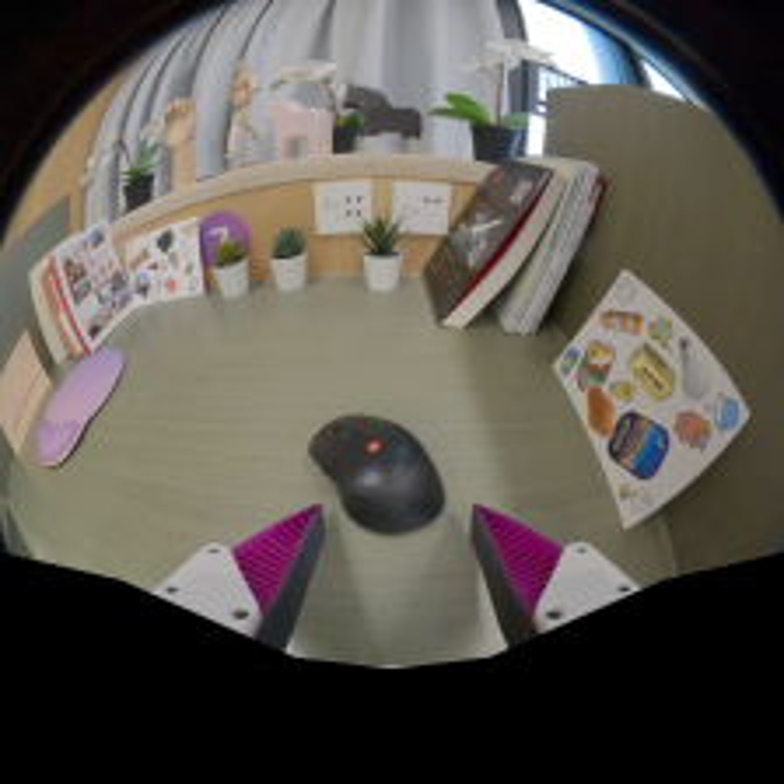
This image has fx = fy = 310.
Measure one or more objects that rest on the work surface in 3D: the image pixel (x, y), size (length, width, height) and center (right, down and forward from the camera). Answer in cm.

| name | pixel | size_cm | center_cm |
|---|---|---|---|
| black computer mouse | [386, 481] | [9.3, 5.8, 4.3] | [-1.1, 5.6, 20.3] |

